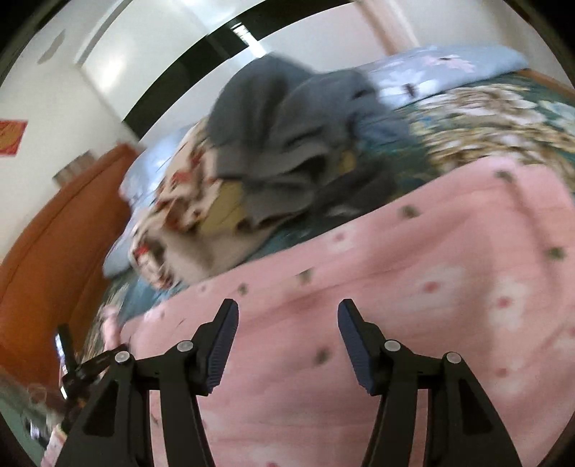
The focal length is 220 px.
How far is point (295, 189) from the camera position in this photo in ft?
0.805

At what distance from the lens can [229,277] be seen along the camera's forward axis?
26.4cm

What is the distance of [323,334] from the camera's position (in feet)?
0.477

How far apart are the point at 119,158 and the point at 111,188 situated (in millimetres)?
297

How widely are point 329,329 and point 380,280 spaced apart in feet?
0.165

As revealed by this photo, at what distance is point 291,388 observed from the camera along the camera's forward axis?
0.425 ft

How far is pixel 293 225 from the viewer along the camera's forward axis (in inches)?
11.34

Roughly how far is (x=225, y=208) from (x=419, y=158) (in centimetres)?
26.9

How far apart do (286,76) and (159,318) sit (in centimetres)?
42.7

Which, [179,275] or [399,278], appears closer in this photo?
[399,278]

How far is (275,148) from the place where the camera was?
24.7 centimetres

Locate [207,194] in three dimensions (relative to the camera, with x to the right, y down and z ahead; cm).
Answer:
(-12.9, -8.3, 33.5)

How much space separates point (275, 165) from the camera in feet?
0.791

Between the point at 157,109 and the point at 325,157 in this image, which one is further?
the point at 157,109

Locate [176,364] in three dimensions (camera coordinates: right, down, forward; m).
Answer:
(-0.040, 0.043, 0.064)

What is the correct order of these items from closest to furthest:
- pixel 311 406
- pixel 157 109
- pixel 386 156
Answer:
pixel 311 406 → pixel 386 156 → pixel 157 109

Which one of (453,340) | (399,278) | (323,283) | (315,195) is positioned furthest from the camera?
(315,195)

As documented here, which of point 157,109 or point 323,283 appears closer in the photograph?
point 323,283

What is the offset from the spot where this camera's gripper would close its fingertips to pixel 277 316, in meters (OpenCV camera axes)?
(-0.009, 0.023, 0.049)

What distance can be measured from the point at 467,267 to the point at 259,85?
28.2cm

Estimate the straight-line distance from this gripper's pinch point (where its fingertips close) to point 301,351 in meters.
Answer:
0.043

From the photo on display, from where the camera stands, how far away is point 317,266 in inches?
7.54

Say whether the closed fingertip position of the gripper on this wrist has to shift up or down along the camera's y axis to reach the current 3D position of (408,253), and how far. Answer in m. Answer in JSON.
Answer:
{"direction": "up", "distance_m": 0.031}

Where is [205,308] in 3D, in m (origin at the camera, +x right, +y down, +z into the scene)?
(-0.100, 0.078, 0.252)

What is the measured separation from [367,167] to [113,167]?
1619 mm

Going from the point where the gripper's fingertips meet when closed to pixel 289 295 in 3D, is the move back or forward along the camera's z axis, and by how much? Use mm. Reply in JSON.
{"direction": "forward", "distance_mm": 55}

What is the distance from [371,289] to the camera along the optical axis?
0.146 metres
